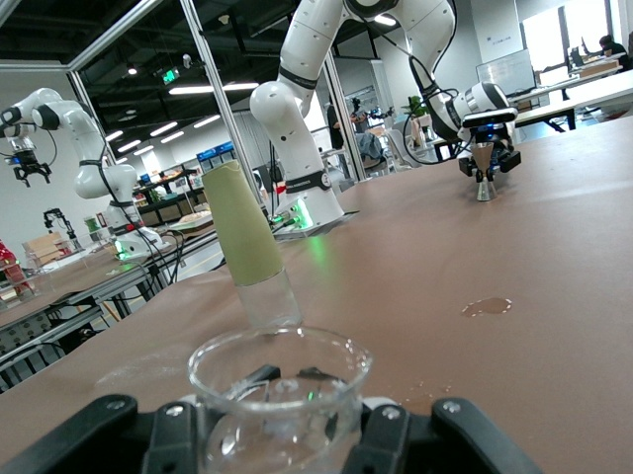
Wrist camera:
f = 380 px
Seen from the camera, the spot at pixel (34, 299) lies at a depth of 1.4 meters.
The camera depth at the spot at pixel (586, 336) is 0.3 meters.
From the lens, the spot at pixel (120, 257) is about 1.6 meters away.
In this image, the depth of the spot at pixel (416, 179) is roughly 1.3 meters.
The spot at pixel (405, 379) lies at roughly 0.4 meters from the camera.
Between the spot at pixel (599, 307) and the spot at pixel (50, 295), the one closer to the camera is the spot at pixel (599, 307).
The vector from the spot at pixel (416, 179) to the spot at pixel (586, 336) has a length of 1.0 meters.
